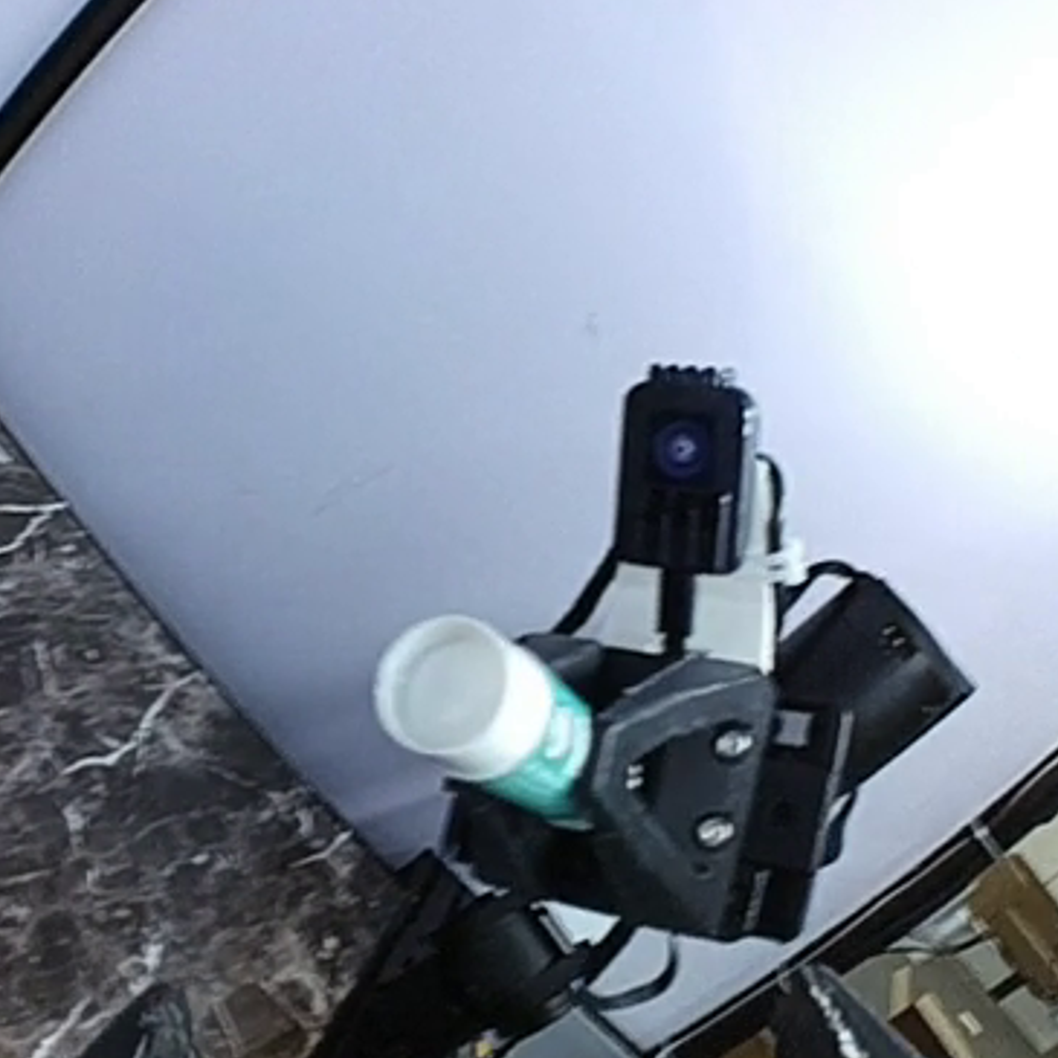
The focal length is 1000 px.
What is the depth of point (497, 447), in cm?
75.9
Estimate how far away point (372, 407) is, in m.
0.78
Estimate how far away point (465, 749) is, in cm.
14.6
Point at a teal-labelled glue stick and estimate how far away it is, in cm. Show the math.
Position in the image: (465, 694)
Edge pixels: (460, 779), (534, 658)
Size in pixels = √((534 − 460)² + (779 − 658)²) = 142 px
True size ≈ 2.2 cm
Depth = focal length × true size / size in pixels = 1000 × 2.2 / 142 = 15.5 cm
